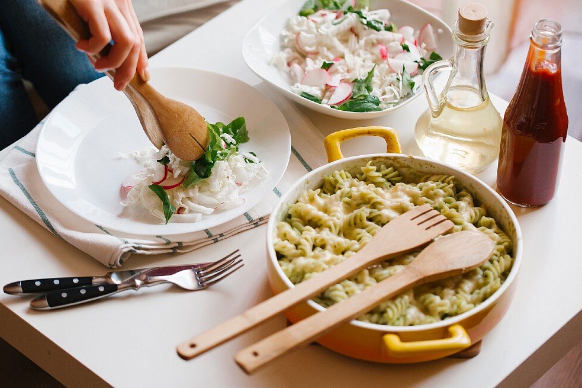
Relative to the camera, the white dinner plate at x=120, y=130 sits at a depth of 44.0 inches.
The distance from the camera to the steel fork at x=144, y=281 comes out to 37.1 inches.
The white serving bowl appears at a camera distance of 48.4 inches.
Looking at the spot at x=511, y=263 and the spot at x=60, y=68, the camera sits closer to the spot at x=511, y=263.
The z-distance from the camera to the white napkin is 37.8 inches.
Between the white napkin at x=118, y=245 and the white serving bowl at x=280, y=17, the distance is 16.2 inches.
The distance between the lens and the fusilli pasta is 35.6 inches.
